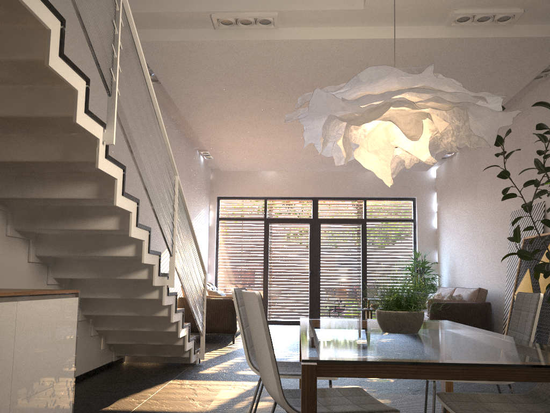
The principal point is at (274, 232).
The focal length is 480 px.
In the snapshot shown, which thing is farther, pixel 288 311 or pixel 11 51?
pixel 288 311

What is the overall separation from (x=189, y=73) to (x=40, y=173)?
3.04 metres

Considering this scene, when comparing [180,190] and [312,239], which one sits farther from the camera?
[312,239]

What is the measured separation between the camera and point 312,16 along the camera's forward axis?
15.3 feet

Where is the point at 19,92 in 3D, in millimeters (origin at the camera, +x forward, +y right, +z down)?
(2542, -1368, -747)

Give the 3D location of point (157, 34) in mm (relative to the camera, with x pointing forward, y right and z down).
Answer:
(4936, -1224, -2053)

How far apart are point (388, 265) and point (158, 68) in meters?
7.05

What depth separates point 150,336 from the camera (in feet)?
16.4

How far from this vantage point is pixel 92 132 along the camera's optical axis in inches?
104

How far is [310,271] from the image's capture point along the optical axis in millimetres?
10763

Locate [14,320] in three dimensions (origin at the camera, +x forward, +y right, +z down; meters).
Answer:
(2.41, -1.32, 0.45)

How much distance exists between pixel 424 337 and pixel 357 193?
887 cm

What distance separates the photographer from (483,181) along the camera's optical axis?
26.2 ft

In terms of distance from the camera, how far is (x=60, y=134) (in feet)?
9.24

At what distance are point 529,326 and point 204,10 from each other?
3928 millimetres

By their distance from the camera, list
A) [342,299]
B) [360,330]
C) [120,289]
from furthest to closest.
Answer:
1. [342,299]
2. [120,289]
3. [360,330]

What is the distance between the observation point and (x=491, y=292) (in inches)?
300

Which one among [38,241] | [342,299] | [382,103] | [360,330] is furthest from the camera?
[342,299]

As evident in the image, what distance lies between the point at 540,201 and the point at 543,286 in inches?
46.4

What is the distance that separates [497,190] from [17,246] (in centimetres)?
669

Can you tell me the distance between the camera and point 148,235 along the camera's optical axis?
365 centimetres

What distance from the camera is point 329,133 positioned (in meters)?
2.40

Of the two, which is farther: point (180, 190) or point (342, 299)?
point (342, 299)
